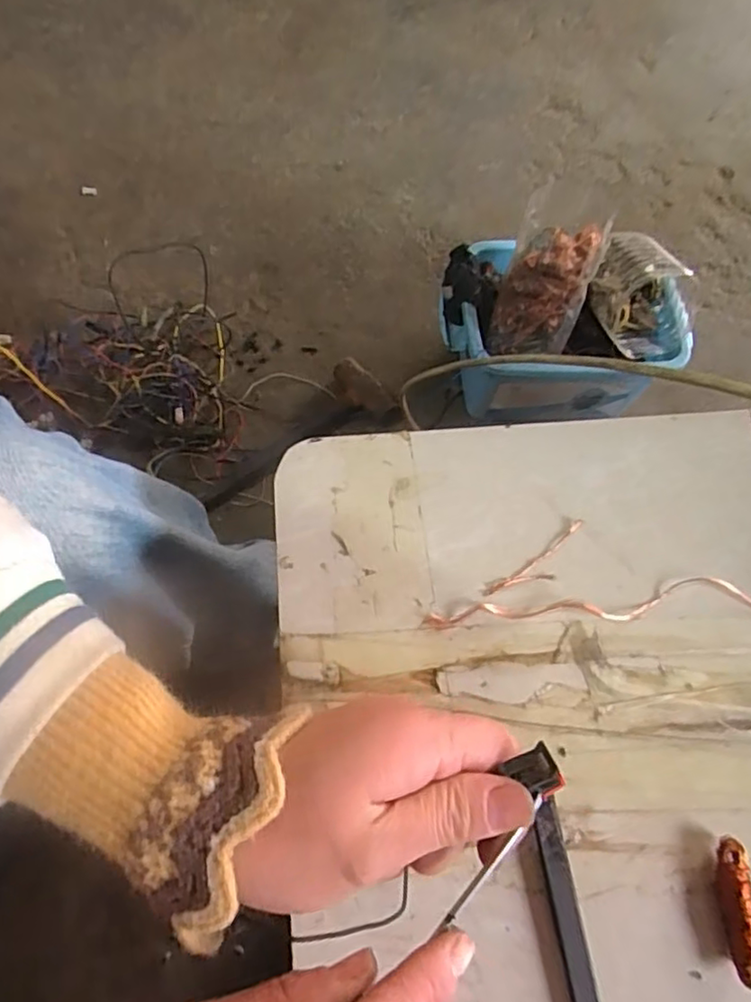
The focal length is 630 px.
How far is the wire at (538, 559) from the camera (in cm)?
33.0
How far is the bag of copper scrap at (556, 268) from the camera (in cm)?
71.5
